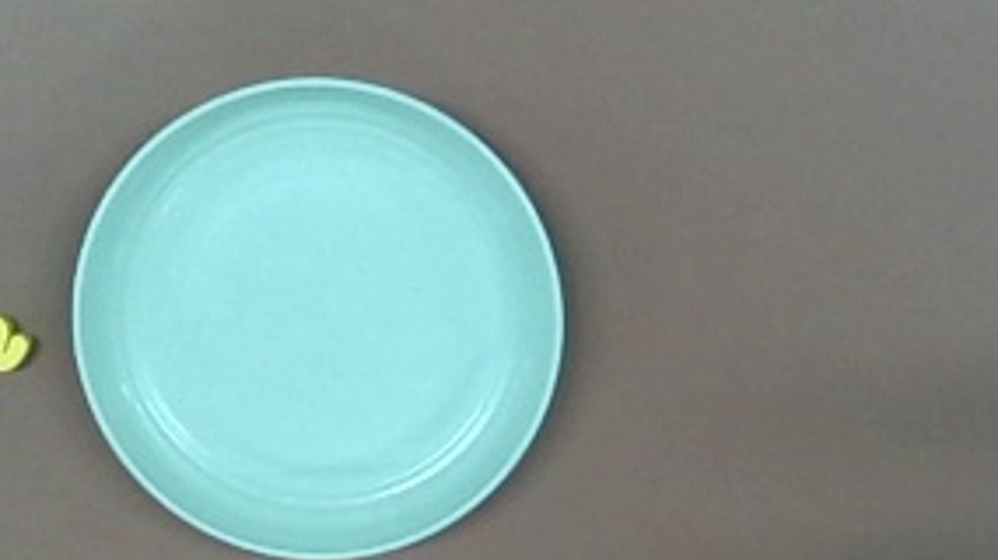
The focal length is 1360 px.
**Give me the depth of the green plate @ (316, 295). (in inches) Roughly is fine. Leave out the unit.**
22

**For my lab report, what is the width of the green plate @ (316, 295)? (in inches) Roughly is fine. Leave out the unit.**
8

